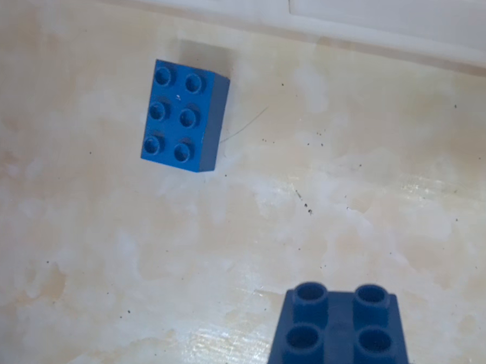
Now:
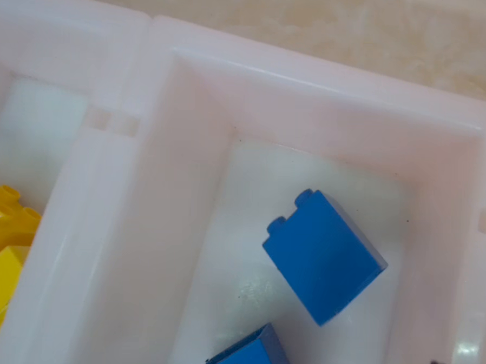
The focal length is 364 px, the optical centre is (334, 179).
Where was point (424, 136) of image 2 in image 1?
out of view
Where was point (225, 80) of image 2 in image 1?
out of view
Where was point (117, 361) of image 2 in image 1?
out of view
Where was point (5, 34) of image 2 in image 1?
out of view
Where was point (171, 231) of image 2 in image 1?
out of view
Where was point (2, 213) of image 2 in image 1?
out of view
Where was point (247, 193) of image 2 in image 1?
out of view
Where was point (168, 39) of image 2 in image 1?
out of view
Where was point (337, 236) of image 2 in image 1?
out of view
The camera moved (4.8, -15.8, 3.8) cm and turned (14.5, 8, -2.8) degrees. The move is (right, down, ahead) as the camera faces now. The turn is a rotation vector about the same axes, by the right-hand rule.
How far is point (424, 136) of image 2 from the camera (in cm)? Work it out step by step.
In image 1: out of view, so can't triangulate
Depth ~ 12.4 cm
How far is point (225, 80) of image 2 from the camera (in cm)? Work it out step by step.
In image 1: out of view, so can't triangulate
Depth ~ 12.2 cm
